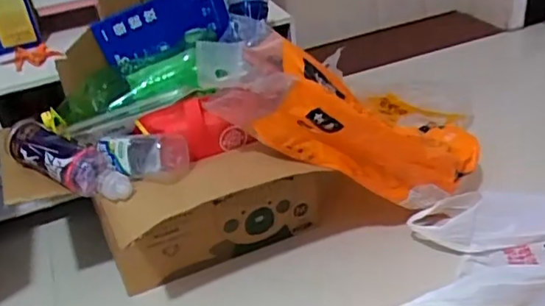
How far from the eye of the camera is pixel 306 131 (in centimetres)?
85.3

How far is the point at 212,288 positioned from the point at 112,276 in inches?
7.53

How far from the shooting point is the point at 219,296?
3.462 feet

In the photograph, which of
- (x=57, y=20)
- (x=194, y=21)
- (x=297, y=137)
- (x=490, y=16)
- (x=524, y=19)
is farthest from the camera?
(x=490, y=16)

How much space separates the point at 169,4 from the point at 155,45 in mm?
83

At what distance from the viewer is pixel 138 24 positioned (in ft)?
3.427

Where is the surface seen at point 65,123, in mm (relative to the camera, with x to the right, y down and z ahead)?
(-360, -52, 980)

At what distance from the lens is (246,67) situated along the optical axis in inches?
35.64

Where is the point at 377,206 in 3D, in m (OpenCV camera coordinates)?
(0.218, 0.111, 1.167)

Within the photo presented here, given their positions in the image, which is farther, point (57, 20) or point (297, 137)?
point (57, 20)

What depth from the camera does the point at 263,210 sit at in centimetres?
105.4

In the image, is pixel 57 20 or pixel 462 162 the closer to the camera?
pixel 462 162

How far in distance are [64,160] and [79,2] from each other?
53.3cm

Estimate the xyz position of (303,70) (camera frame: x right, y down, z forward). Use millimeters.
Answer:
(51, -133, 910)

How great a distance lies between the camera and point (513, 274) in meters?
0.784

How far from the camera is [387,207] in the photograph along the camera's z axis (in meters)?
1.178

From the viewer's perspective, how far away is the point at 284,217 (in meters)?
1.079

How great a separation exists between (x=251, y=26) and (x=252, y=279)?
47.0 cm

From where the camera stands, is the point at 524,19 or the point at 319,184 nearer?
the point at 319,184

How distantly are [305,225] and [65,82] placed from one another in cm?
54.2

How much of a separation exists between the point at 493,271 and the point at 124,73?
72.6 centimetres

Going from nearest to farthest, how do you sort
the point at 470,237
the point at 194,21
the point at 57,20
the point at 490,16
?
the point at 470,237 < the point at 194,21 < the point at 57,20 < the point at 490,16

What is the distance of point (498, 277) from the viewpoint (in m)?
0.786
